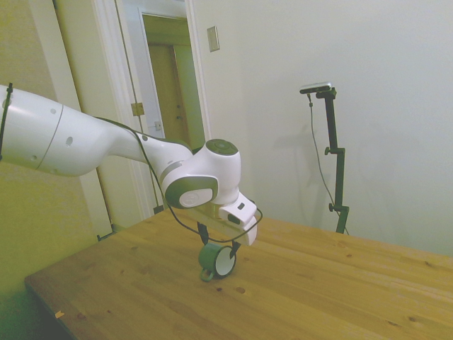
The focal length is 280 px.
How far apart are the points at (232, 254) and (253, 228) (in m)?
0.134
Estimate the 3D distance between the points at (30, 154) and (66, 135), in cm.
5.3
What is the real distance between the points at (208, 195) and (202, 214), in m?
0.158
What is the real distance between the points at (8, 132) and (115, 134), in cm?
16.8
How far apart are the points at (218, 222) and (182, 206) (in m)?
0.162
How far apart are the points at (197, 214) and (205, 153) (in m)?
0.226
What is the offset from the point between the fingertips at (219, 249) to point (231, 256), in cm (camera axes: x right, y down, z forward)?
3.5, 0.6, -3.8
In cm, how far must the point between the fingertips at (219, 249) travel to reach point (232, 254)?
5.7
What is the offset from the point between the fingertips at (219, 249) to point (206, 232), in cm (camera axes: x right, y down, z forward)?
-3.5, -5.2, -1.8
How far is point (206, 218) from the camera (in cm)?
71.8
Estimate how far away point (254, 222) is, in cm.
66.4
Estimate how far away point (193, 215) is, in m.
0.743
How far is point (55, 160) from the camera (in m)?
0.407
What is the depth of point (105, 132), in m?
0.463
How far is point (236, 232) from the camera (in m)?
0.681
